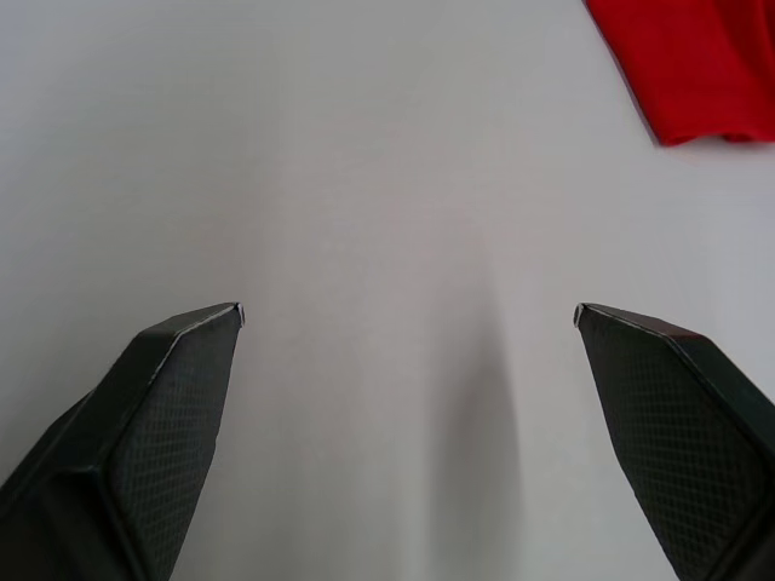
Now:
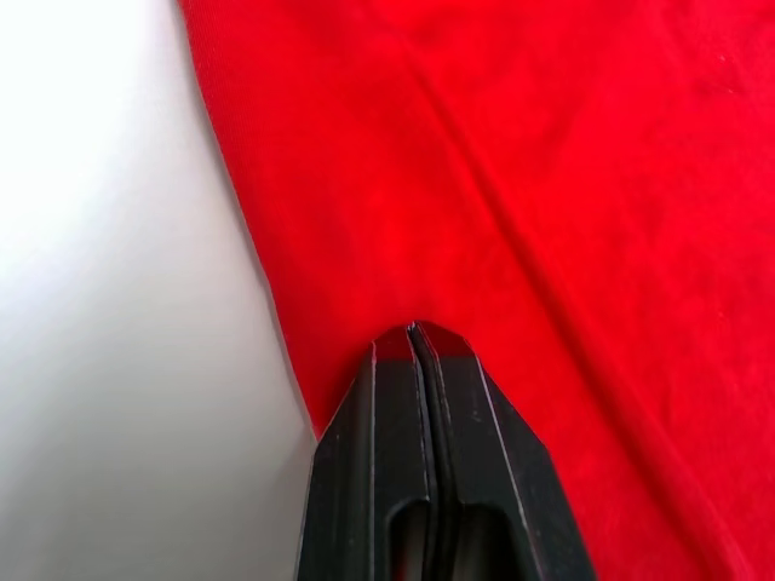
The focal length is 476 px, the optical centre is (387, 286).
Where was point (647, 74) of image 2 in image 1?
out of view
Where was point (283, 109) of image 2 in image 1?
out of view
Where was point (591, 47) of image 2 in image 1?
out of view
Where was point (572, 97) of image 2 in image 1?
out of view
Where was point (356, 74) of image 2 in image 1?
out of view
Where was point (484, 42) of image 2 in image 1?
out of view
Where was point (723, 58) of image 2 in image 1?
out of view
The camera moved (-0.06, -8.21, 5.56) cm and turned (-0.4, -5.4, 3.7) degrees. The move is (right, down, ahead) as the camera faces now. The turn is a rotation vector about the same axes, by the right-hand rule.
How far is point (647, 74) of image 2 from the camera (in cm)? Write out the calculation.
Same point in image 1: out of view, so can't triangulate
Depth ≈ 13.9 cm
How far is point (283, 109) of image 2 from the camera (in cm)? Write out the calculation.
Same point in image 1: out of view, so can't triangulate
Depth ≈ 10.4 cm
